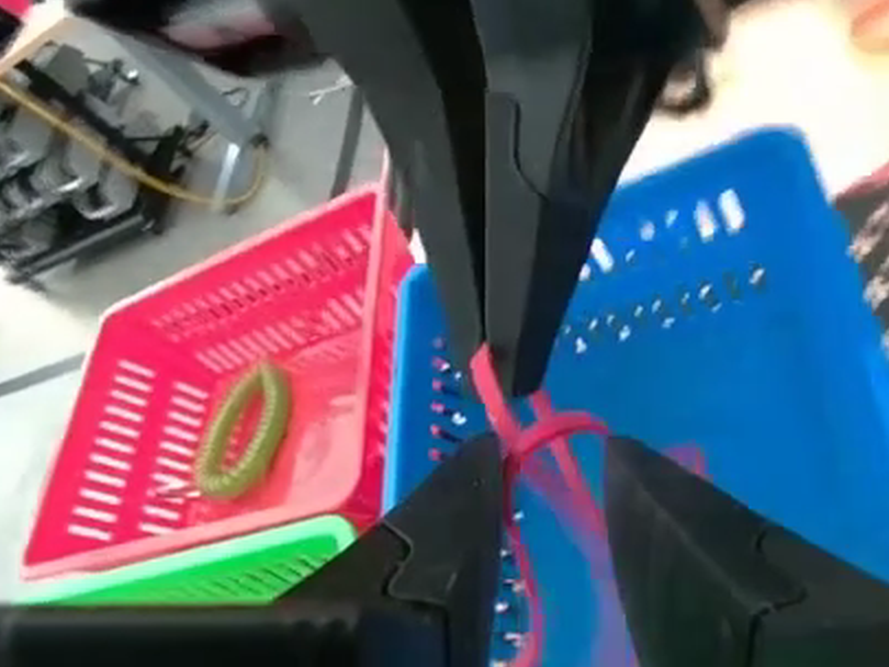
- Does the TCP fall short of the green basket seen at column 233, row 571 after 0.15 metres along its heading? Write 1 for yes and 0 for no.
- 0
- left or right to line up w/ the red basket seen at column 293, row 297?
- left
- how far sideways is the green basket seen at column 233, row 571 from the tool tip
- left 0.083 metres
- In the image, to point at the green basket seen at column 233, row 571, up or down for the end effector?
- down
- Before grasping the blue basket seen at column 716, row 352, should you move the gripper right? Write 1 for yes and 0 for no.
- 1
- Report the depth value at the blue basket seen at column 716, row 352.
- 0.205 metres
